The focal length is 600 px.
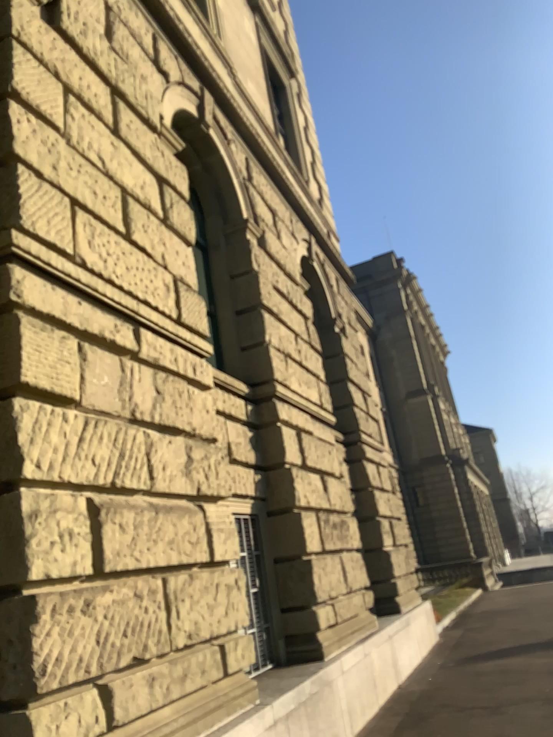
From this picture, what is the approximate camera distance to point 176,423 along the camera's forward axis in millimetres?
4734

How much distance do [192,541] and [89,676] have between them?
1.45 metres

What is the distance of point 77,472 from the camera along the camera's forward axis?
11.5 feet

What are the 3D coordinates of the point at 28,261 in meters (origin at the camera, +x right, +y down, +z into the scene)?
(-1.46, -0.59, 3.58)

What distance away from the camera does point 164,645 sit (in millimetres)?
3764

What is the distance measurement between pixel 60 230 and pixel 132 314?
2.81ft

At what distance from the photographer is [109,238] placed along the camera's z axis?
15.0 feet

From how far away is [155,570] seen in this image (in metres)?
3.95

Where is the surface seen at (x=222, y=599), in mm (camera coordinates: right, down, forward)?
(-415, 1850, 4691)

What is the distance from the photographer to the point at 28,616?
2.94 meters

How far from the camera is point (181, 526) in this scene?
438 cm

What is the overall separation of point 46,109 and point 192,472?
2.88 m

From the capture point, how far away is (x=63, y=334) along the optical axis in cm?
373

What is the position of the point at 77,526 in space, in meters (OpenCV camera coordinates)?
(-1.10, 0.93, 3.37)

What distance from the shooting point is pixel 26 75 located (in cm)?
417
